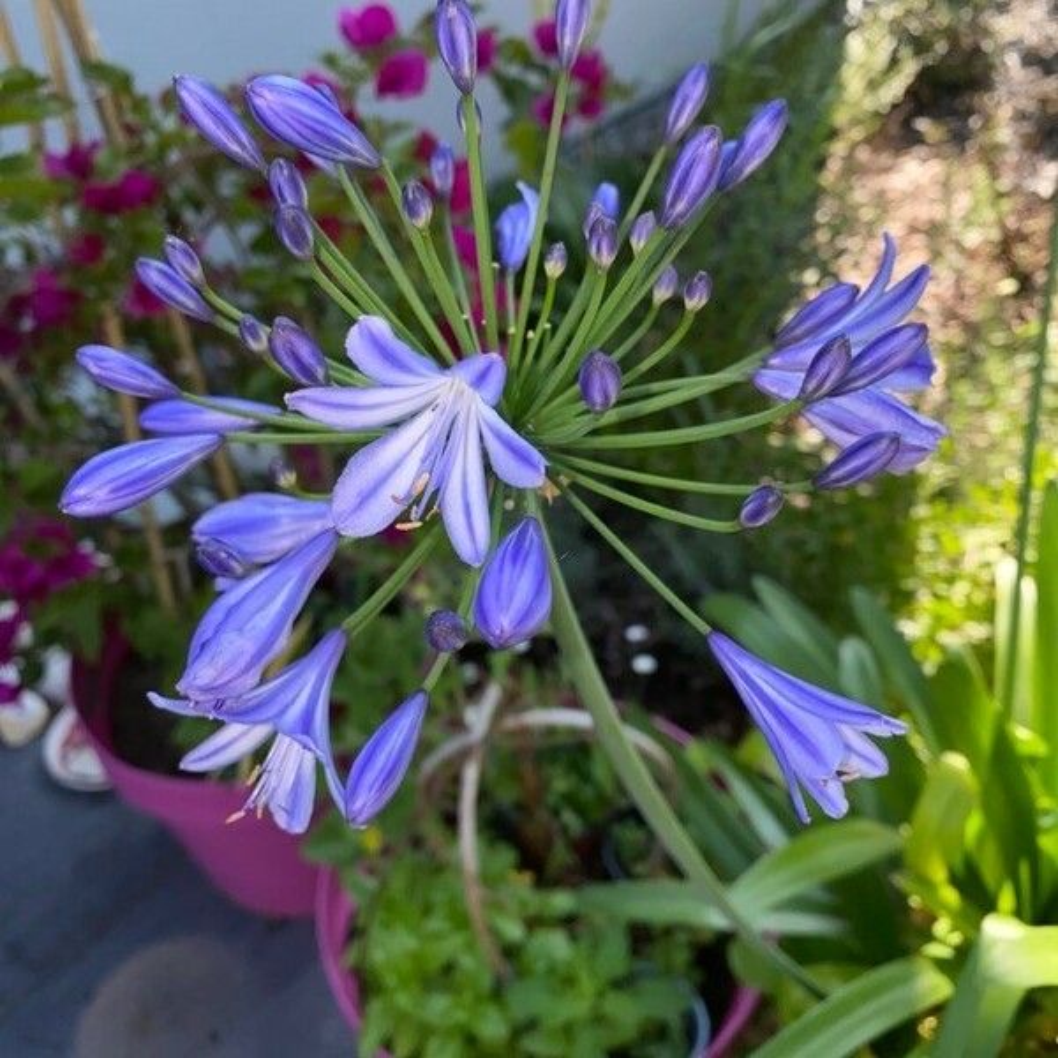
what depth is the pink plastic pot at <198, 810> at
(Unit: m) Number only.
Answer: 1.40
